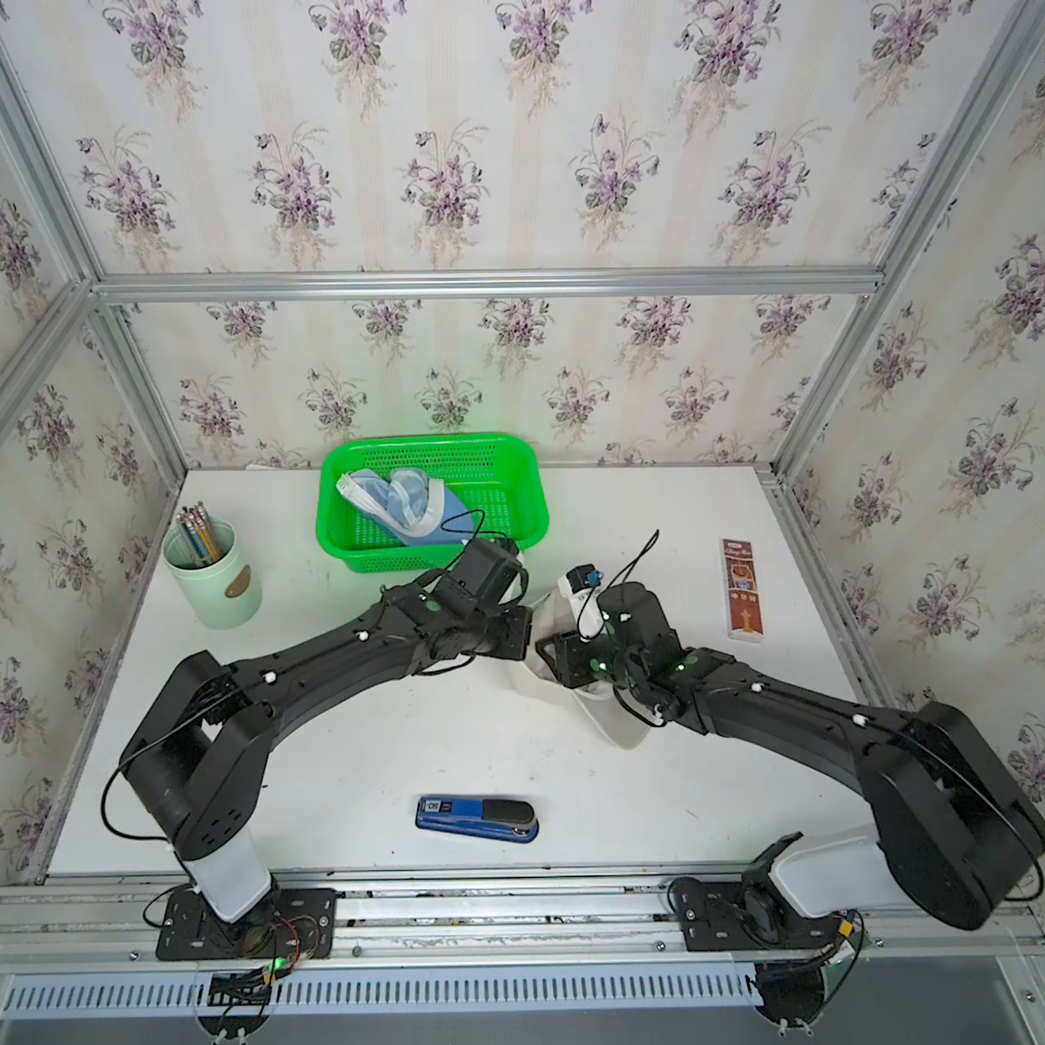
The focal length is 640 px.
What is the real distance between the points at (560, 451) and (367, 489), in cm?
39.0
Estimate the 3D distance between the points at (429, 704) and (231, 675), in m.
0.484
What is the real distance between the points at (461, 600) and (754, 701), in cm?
29.2
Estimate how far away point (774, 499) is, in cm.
121.3
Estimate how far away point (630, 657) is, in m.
0.682
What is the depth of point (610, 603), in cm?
70.5
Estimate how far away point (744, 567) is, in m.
1.070
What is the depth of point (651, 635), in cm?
68.2
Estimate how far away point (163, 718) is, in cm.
47.5
